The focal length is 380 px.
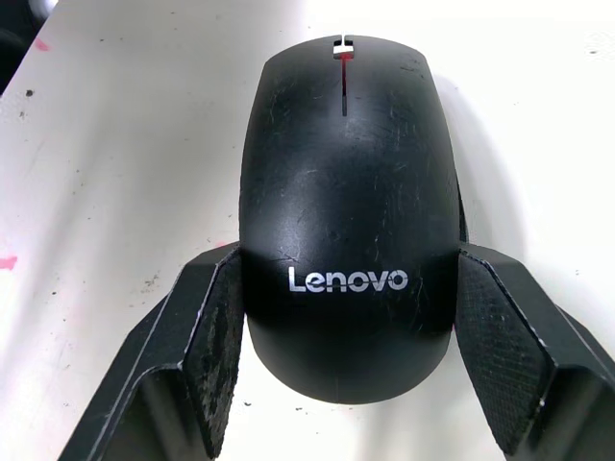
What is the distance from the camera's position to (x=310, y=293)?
8.2cm

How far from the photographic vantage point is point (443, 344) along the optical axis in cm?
8.9

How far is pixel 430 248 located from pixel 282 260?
34mm

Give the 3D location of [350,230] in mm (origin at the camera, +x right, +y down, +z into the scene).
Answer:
(9, 1, 83)

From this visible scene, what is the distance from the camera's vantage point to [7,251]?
0.528 ft

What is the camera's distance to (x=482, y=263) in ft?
0.25

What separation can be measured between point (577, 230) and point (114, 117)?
7.81 inches

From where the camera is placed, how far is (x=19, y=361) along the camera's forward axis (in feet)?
0.49

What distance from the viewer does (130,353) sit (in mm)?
58

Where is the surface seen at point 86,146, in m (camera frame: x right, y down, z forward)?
(-0.100, -0.037, 0.168)

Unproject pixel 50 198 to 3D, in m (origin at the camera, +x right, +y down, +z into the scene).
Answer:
(-0.114, -0.013, 0.164)

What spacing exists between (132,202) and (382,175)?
0.382 ft

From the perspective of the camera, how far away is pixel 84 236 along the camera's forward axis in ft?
0.52

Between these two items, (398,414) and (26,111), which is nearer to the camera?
(398,414)

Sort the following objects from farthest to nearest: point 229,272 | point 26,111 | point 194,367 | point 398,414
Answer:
1. point 26,111
2. point 398,414
3. point 229,272
4. point 194,367

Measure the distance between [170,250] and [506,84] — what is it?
6.11 inches

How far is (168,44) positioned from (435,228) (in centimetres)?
15.8

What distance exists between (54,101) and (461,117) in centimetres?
18.6

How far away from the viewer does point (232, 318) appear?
81 millimetres

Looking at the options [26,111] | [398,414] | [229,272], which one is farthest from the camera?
[26,111]

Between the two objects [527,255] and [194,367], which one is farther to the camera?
[527,255]

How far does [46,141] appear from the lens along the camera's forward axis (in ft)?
0.56

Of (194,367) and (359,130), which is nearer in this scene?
(194,367)
